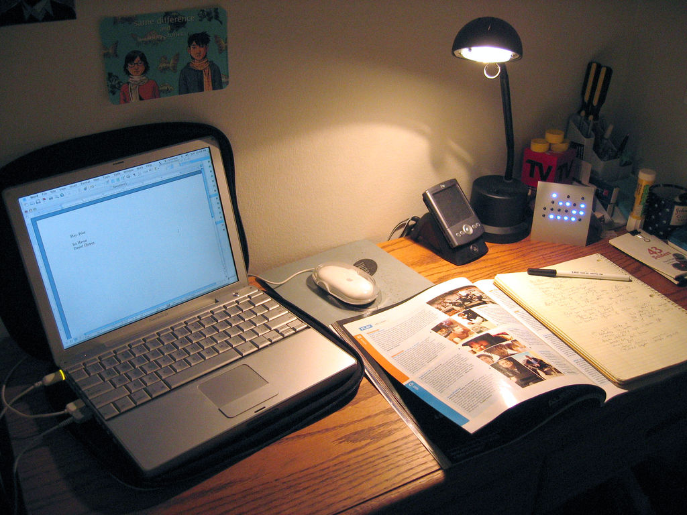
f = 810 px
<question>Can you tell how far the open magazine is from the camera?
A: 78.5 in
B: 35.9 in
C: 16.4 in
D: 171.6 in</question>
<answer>B</answer>
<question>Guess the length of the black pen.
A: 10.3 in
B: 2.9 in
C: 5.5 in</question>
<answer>C</answer>
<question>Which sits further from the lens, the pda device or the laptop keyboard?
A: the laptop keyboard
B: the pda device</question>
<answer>B</answer>
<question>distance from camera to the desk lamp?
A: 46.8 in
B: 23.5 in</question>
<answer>A</answer>
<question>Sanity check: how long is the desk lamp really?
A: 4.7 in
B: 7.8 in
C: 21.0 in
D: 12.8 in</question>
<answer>D</answer>
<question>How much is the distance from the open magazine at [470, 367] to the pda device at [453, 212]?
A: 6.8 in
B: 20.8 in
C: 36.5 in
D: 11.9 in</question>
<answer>D</answer>
